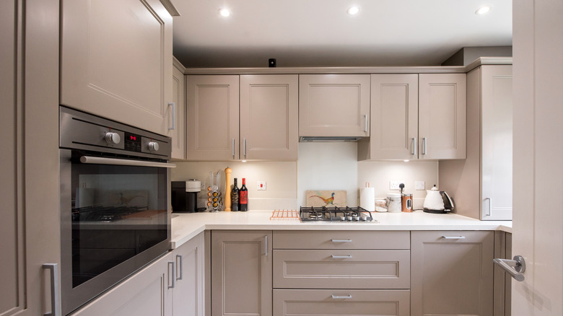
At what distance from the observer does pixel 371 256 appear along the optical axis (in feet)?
6.03

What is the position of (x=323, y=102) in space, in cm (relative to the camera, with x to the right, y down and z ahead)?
(37, -50, 218)

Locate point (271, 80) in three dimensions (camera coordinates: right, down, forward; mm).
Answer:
(-94, -697, 2178)

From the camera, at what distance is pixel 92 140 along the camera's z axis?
76 cm

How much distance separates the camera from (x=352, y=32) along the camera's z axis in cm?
195

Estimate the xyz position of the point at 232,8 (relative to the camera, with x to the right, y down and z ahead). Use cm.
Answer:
(-34, -104, 168)

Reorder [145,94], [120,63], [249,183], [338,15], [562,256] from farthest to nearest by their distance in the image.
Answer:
[249,183] > [338,15] > [145,94] > [120,63] > [562,256]

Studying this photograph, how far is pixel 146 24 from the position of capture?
3.51 ft

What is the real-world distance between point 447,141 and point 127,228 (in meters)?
2.44

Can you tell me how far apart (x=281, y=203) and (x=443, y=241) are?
1.40m

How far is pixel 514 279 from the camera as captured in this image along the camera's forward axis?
833 millimetres

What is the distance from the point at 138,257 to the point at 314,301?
4.50 feet

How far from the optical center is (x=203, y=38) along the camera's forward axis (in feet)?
6.71

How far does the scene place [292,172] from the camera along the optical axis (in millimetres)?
2516

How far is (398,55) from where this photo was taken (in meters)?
2.37

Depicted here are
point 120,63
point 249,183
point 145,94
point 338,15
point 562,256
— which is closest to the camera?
point 562,256

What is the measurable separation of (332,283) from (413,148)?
1.35m

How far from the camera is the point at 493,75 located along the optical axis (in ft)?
6.47

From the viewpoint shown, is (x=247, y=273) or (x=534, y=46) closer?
(x=534, y=46)

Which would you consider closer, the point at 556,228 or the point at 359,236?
the point at 556,228

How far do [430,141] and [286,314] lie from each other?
189 cm

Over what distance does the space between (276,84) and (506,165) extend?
2003 millimetres

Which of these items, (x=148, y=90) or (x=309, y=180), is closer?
(x=148, y=90)
